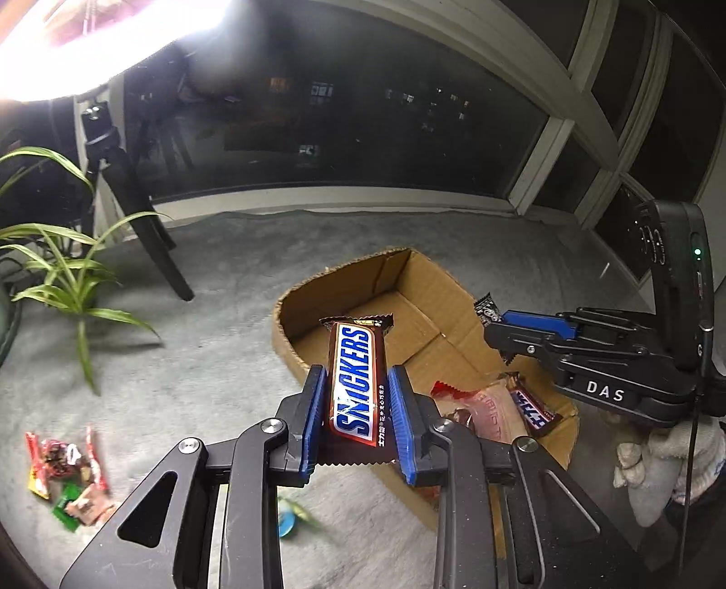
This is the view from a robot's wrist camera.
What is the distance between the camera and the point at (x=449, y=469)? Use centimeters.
It's roughly 6.1 centimeters from the lens.
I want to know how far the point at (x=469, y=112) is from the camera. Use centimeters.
Looks like 40.7 centimeters.
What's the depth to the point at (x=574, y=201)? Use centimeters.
90.5 centimeters, roughly.
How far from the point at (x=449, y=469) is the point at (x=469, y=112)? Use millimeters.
Roughly 560 millimeters in a straight line.
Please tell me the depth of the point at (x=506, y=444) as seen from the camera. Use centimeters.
I'd say 7.0 centimeters.
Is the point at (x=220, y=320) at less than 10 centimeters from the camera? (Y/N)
N
